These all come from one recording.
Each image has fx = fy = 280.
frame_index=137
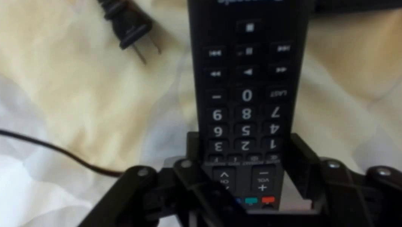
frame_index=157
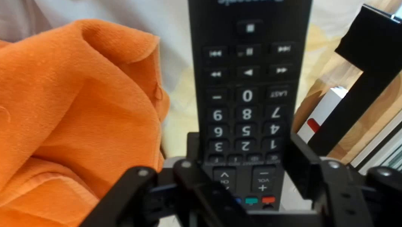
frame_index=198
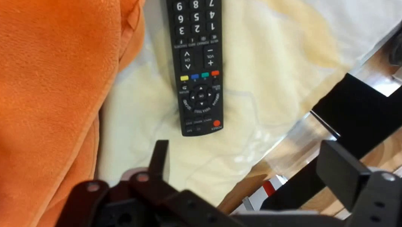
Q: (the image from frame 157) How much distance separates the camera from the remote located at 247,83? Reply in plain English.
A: Maybe 141 millimeters.
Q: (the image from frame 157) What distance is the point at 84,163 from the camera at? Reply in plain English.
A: It's 338 millimeters away.
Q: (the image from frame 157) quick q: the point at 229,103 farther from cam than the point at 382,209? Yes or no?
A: yes
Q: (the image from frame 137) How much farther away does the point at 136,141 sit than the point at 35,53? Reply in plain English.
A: Approximately 32 millimeters.
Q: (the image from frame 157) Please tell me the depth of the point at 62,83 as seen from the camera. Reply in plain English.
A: 237 millimeters, roughly.
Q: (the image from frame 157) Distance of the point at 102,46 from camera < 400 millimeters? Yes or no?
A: yes
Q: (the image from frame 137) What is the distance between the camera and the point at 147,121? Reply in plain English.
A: The depth is 207 millimeters.
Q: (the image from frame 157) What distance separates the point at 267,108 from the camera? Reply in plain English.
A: Around 146 millimeters.
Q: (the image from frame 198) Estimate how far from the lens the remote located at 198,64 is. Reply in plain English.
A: That's 281 millimeters.
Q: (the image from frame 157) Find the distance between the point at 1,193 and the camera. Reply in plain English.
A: Around 288 millimeters.
